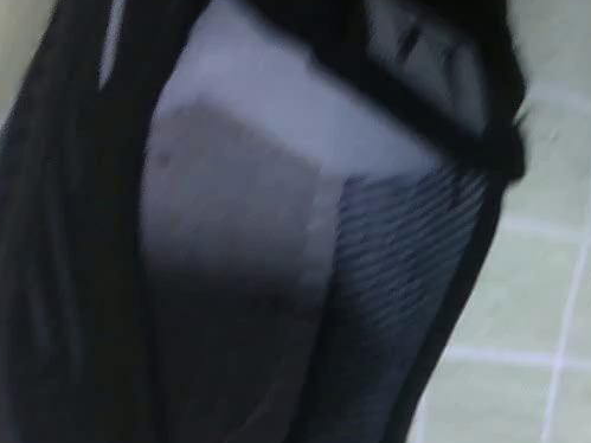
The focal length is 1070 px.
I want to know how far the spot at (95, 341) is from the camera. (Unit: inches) 7.8 inches
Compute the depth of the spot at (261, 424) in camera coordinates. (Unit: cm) 25.4 centimetres
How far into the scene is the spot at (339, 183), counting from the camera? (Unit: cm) 25.7 centimetres
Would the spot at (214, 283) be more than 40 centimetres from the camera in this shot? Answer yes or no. no
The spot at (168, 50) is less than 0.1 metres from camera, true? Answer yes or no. no
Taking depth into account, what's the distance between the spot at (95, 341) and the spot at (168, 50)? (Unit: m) 0.053 metres
